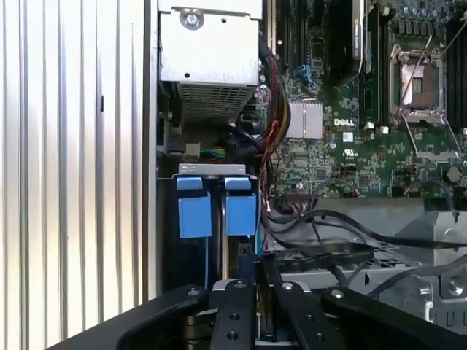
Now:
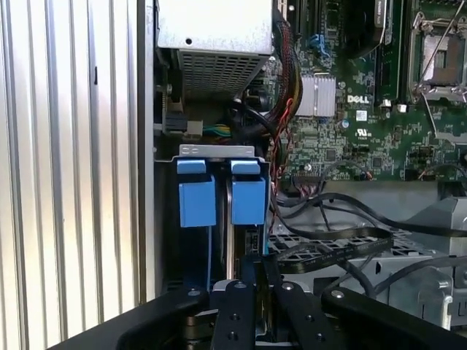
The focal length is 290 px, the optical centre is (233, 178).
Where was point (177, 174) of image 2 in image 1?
[177, 190]
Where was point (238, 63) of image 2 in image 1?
[230, 93]
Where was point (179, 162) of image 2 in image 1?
[178, 180]
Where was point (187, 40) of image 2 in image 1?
[186, 74]
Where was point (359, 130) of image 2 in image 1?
[346, 151]
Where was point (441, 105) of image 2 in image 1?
[422, 126]
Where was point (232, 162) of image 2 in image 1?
[226, 179]
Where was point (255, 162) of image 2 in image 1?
[246, 178]
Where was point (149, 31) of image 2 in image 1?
[154, 68]
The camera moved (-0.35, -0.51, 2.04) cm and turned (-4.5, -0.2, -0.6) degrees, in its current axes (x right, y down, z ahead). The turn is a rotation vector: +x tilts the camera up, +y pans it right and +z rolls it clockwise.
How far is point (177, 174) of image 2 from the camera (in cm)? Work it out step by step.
In image 1: (177, 190)
Lens distortion: small
Corrected for the turn = (177, 190) rotated by (4.5, 0.2, 0.6) degrees = (178, 167)
Parallax in y = 167 - 174 = -7 px, too small to triangulate
Depth ≈ 16.5 cm
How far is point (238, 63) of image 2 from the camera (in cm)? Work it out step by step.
In image 1: (230, 93)
Lens distortion: small
Corrected for the turn = (230, 93) rotated by (4.5, 0.2, 0.6) degrees = (232, 68)
Parallax in x = 232 - 238 = -6 px, too small to triangulate
Depth ≈ 17.5 cm
